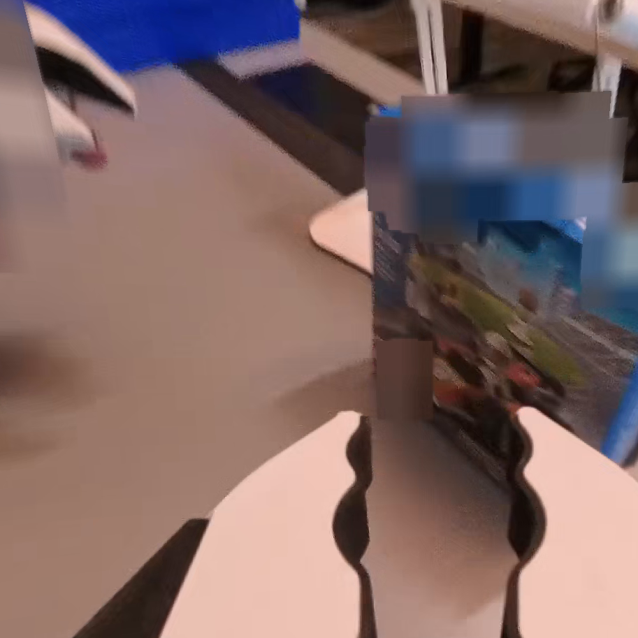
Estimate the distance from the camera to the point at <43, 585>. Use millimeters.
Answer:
267
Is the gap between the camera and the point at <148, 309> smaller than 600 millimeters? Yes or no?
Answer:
yes
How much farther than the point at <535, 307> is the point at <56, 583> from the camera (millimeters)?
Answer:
66
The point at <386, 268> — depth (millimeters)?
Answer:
292
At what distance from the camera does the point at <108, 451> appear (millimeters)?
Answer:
325
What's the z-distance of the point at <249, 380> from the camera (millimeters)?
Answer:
356
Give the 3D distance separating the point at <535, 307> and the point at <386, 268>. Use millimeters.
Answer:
103
